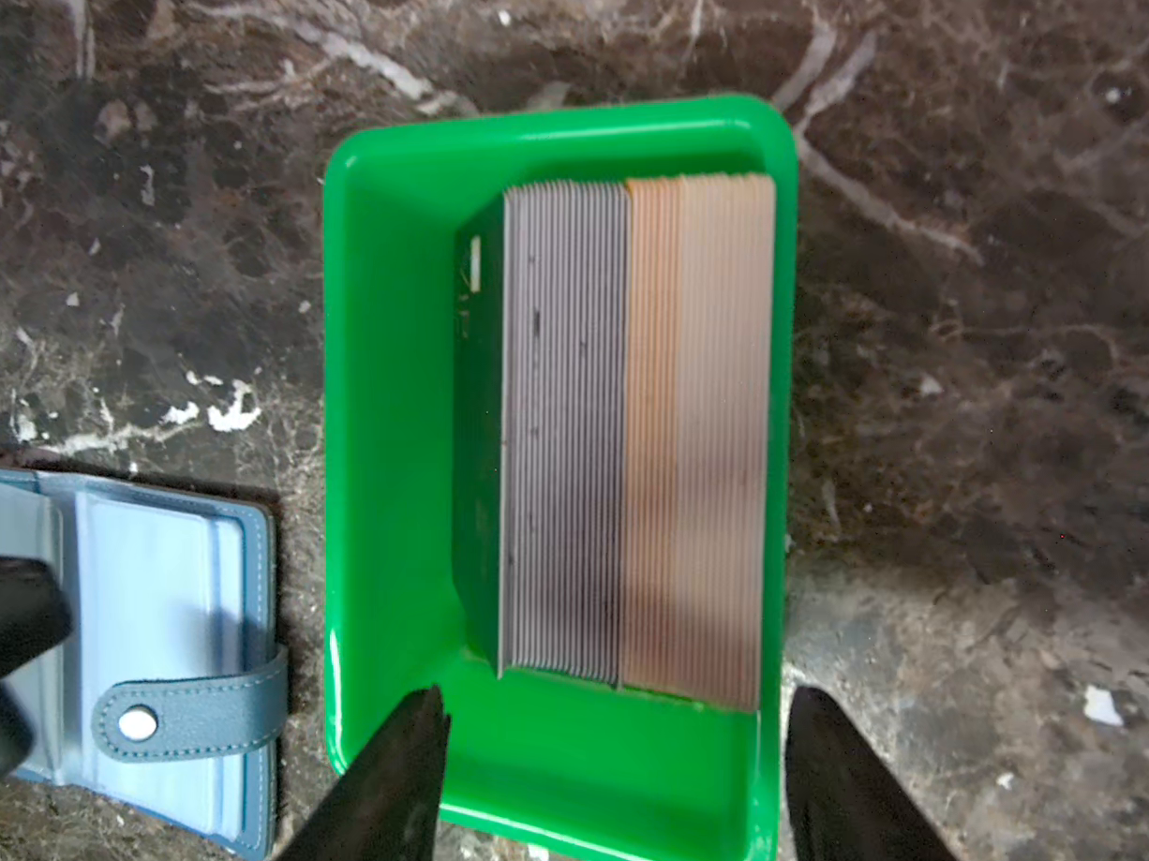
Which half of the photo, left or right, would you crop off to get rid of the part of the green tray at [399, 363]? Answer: Left.
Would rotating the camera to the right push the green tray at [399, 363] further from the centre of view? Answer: Yes.
